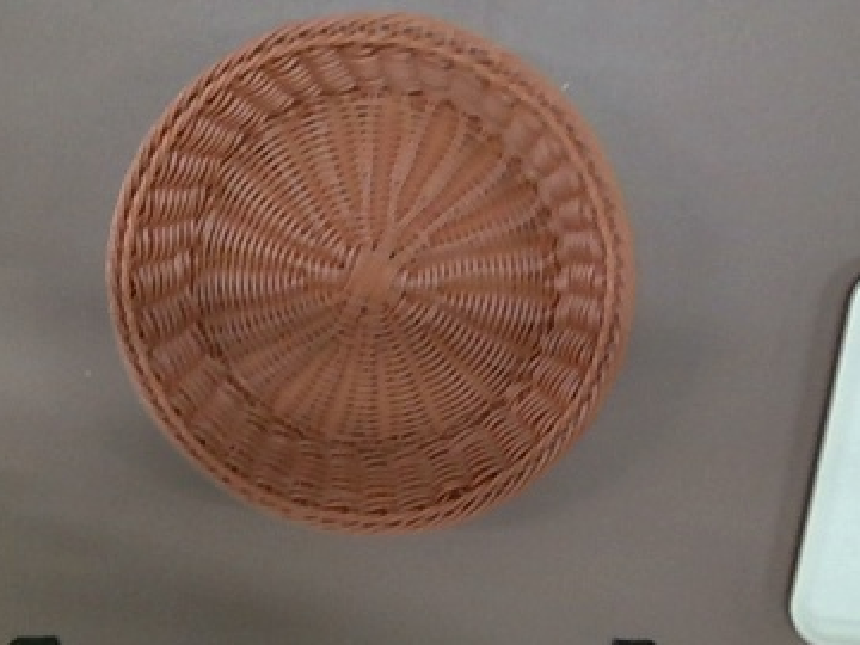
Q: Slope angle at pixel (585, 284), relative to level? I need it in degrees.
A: 63
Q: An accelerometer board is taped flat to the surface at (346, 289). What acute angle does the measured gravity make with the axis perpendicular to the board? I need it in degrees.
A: 1
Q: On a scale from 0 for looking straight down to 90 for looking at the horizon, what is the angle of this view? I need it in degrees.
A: 11
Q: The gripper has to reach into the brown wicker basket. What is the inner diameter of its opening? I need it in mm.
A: 273
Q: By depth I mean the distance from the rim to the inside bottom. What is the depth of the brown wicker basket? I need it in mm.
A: 47
